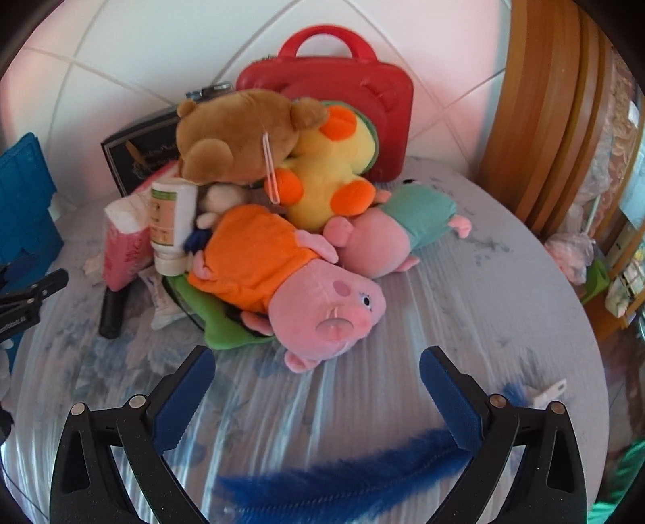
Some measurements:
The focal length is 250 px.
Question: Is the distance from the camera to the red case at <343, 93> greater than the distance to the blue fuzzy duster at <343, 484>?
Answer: yep

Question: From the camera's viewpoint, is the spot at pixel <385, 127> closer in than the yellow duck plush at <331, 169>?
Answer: nope

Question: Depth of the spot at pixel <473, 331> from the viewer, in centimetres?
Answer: 25.6 cm

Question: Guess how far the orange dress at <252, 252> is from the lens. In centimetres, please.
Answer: 23.3 cm

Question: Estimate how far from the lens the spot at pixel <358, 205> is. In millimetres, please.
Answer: 270 mm

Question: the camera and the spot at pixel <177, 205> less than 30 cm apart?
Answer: yep

